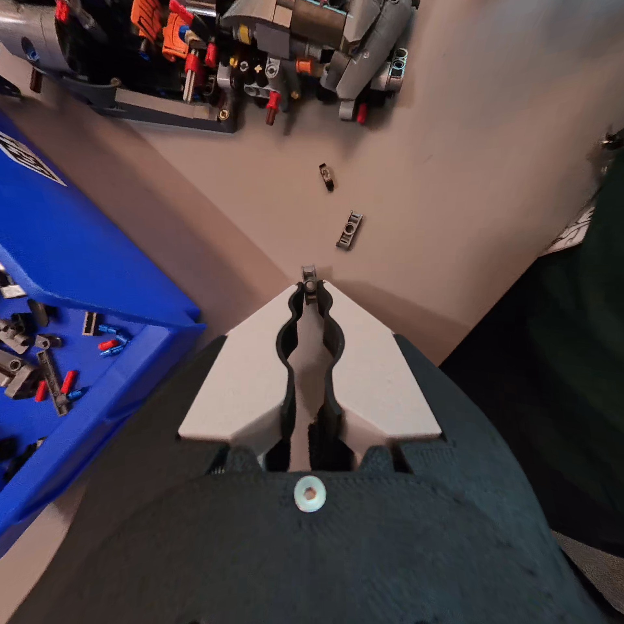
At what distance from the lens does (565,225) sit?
149 mm

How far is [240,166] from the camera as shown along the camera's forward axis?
170 millimetres

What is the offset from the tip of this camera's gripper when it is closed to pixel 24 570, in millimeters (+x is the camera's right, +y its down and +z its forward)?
(-210, 204, 39)

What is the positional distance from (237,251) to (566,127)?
204 mm

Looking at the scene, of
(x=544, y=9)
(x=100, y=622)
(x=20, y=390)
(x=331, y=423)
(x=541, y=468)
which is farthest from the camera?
(x=541, y=468)

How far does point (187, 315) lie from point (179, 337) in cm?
1.7

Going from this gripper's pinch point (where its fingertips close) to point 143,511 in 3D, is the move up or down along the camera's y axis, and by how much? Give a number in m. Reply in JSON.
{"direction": "down", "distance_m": 0.051}

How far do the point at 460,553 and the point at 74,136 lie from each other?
0.287 metres

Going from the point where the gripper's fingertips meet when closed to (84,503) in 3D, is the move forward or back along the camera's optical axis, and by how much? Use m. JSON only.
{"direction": "back", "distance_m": 0.100}

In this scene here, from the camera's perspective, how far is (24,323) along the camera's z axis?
0.178 metres

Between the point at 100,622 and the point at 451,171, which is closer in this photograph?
the point at 100,622

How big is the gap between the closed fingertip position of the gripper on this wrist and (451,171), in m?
0.107

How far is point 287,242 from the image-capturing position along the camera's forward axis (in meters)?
0.168

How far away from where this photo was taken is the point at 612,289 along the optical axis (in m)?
0.128

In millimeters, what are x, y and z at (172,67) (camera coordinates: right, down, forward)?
(-88, -154, 164)

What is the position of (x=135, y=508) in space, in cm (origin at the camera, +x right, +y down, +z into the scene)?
(-3.4, 3.8, 5.1)

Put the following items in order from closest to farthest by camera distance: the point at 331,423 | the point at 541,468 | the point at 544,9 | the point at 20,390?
the point at 331,423, the point at 544,9, the point at 20,390, the point at 541,468

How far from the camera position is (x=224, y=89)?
15.6cm

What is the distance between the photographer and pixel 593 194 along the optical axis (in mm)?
147

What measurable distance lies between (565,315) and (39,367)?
0.336 metres

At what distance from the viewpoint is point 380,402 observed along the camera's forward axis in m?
0.071

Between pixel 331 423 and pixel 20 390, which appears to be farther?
pixel 20 390

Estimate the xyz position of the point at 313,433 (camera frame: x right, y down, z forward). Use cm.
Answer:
(0.1, 7.7, 16.7)

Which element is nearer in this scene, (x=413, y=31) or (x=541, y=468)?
(x=413, y=31)

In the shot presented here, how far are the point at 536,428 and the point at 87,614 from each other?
0.255 metres

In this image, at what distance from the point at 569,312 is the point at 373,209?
0.125 meters

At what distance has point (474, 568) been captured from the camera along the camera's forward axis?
1.60 inches
